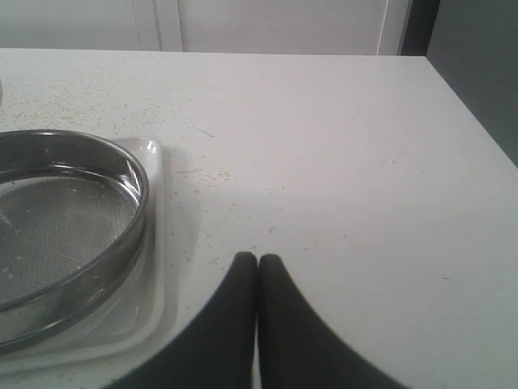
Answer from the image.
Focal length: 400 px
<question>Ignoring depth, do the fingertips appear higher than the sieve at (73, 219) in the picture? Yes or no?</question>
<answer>No</answer>
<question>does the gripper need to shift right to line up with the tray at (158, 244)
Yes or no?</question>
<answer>No</answer>
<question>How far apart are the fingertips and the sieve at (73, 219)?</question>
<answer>292 millimeters</answer>
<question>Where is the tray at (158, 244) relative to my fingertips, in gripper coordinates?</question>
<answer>82 millimeters left, 100 millimeters down and 198 millimeters forward</answer>
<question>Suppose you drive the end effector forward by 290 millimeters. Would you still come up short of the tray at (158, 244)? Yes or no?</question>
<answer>No</answer>
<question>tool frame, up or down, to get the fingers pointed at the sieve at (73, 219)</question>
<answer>Down</answer>
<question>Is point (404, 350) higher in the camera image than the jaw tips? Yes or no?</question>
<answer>No</answer>
